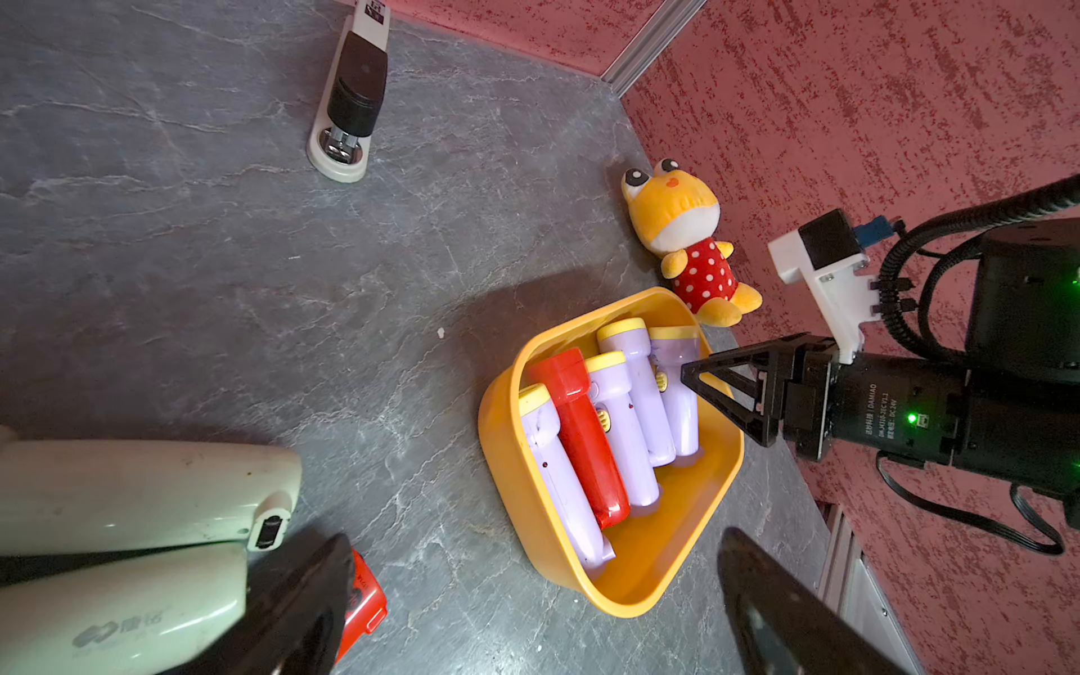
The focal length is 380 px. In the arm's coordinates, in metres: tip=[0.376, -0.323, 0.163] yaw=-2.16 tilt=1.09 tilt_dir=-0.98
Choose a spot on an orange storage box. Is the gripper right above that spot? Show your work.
Orange storage box: at (654, 540)
Spot straight below the gripper: (370, 551)
Gap right in the picture: about 0.186 m
Gap up in the picture: about 0.006 m
Picture right, in the arm's axes = (cos(yaw), sin(yaw)) = (cos(-2.16), sin(-2.16)) = (-0.556, -0.831)
Picture up, in the arm's axes = (-sin(yaw), cos(yaw)) = (0.831, -0.556)
Move = gap right * picture right + gap up * picture up = 0.186 * (-0.556, -0.831) + 0.006 * (0.831, -0.556) = (-0.098, -0.158) m
Goal = tip + move = (0.376, -0.323) + (-0.098, -0.158) = (0.278, -0.481) m
Length of the move = sqrt((-0.098)^2 + (-0.158)^2) = 0.186 m
Lined up (within 0.02 m)? 0.186 >= 0.02, so no
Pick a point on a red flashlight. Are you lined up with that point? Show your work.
Red flashlight: at (560, 371)
Spot straight below the gripper: (370, 551)
Gap right in the picture: about 0.099 m
Gap up in the picture: about 0.107 m
Picture right, in the arm's axes = (cos(yaw), sin(yaw)) = (cos(-2.16), sin(-2.16)) = (-0.556, -0.831)
Picture up, in the arm's axes = (-sin(yaw), cos(yaw)) = (0.831, -0.556)
Move = gap right * picture right + gap up * picture up = 0.099 * (-0.556, -0.831) + 0.107 * (0.831, -0.556) = (0.034, -0.142) m
Goal = tip + move = (0.376, -0.323) + (0.034, -0.142) = (0.410, -0.465) m
Length of the move = sqrt(0.034^2 + (-0.142)^2) = 0.146 m
Lined up (within 0.02 m)? 0.146 >= 0.02, so no
